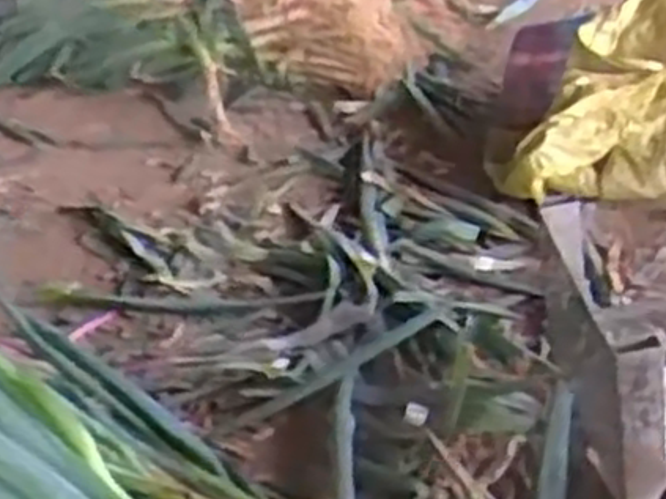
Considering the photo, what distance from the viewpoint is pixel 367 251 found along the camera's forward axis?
1866 mm

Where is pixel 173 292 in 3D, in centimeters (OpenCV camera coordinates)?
(-27.7, 7.5, 194.0)

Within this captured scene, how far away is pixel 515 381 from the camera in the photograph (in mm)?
1375

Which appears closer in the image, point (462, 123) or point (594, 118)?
point (594, 118)

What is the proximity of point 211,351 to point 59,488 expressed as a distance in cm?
77.5

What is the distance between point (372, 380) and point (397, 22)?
1371mm

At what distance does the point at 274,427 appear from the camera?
1523 mm

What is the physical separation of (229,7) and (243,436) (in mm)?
1429

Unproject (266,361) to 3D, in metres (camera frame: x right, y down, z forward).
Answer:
(-0.100, 0.171, 1.684)

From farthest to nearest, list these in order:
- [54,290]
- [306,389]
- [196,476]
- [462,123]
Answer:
[462,123], [54,290], [306,389], [196,476]

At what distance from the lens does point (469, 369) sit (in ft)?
4.713

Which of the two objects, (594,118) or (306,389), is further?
(594,118)

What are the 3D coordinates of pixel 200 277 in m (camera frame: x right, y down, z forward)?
(-0.234, 0.051, 1.968)

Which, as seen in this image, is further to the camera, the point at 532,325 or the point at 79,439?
the point at 532,325

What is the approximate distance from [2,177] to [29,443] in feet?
5.601

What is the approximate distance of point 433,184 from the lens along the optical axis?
2.089m

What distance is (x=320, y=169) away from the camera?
7.547 feet

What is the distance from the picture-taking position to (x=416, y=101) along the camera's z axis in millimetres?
2469

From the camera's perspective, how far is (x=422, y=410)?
4.579 ft

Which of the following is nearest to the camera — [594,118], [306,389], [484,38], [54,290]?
[306,389]

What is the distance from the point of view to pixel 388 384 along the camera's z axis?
1.497m

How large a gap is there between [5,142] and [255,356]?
1334 mm

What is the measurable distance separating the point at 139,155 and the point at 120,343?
0.890 meters
